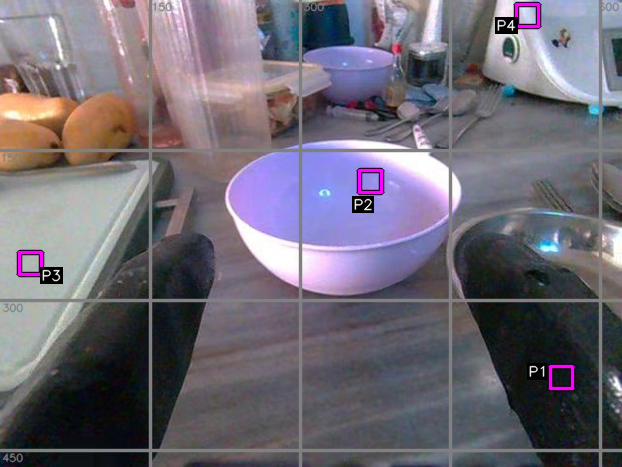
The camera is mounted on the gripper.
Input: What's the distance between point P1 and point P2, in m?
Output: 0.228
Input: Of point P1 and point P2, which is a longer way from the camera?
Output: point P2
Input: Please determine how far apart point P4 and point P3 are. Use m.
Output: 0.579
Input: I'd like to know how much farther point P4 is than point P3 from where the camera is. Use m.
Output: 0.222
